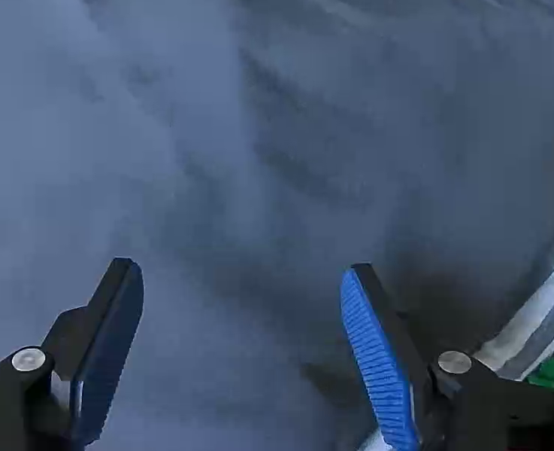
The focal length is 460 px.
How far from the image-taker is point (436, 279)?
15.7 cm

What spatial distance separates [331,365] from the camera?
5.65 inches

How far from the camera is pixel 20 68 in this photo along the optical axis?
15.5 cm

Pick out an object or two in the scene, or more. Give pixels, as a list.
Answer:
- large dark blue-grey garment [226, 86]

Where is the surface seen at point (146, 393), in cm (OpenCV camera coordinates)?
(-3.9, 5.3, 13.5)

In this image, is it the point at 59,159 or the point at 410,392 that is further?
the point at 59,159

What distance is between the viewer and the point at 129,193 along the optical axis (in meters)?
0.149

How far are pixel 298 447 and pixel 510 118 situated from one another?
152 millimetres

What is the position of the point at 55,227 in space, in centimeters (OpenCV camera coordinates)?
(-7.3, 0.3, 14.3)

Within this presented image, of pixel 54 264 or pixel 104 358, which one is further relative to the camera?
pixel 54 264

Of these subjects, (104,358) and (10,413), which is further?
(104,358)

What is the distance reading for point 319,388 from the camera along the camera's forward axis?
141 mm

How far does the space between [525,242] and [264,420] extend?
115 millimetres

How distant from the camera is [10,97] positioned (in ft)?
0.498

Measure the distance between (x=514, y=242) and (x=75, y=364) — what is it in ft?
0.512

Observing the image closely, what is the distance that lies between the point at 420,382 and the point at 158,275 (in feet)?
0.307

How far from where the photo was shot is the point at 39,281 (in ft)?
0.454

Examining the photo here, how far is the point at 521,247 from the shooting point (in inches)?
6.45
